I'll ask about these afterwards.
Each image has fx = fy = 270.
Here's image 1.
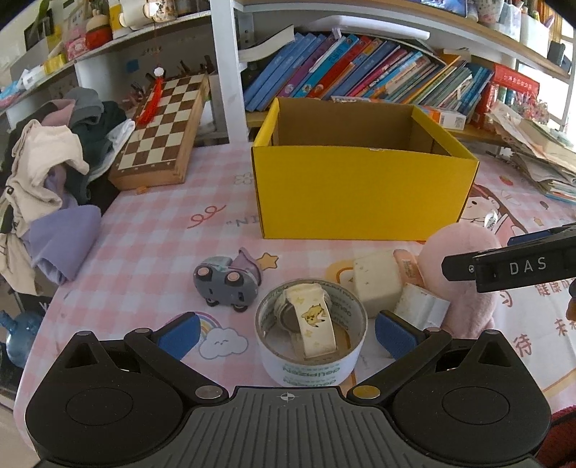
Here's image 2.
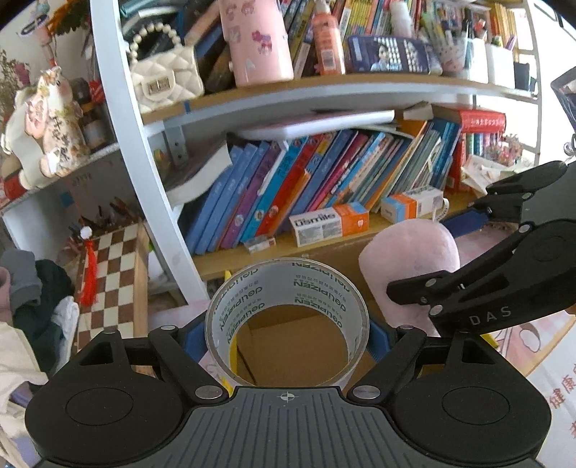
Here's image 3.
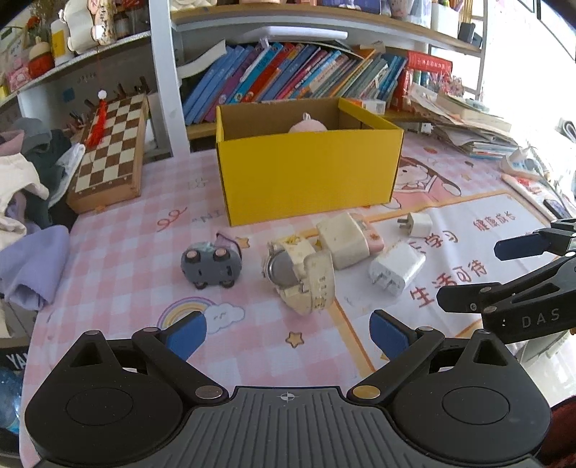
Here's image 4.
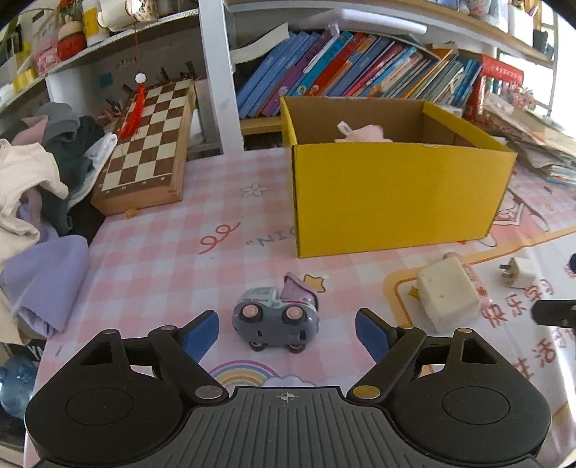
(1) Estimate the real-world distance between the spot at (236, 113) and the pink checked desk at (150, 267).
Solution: 32 cm
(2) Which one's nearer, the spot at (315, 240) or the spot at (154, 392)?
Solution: the spot at (154, 392)
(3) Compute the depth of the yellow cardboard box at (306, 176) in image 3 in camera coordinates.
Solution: 32 cm
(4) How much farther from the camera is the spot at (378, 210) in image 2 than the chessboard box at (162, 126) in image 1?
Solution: 13 cm
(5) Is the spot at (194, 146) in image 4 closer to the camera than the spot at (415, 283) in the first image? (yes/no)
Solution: no
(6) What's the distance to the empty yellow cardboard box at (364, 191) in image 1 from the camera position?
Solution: 26 cm
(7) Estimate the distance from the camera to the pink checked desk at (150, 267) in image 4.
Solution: 27 cm
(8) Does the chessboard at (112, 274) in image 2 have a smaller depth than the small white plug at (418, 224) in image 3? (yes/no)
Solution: no
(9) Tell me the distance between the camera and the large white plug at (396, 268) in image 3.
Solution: 25 cm
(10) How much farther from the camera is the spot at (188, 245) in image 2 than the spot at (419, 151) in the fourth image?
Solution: 32 cm
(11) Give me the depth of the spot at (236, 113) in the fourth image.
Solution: 44 cm
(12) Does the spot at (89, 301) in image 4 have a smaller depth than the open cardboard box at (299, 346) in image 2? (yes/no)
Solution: yes
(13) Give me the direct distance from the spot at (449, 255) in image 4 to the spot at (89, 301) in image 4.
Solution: 39 cm
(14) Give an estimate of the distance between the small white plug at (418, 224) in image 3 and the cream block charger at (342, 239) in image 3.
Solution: 12 cm
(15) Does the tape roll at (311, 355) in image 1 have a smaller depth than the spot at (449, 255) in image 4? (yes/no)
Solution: yes
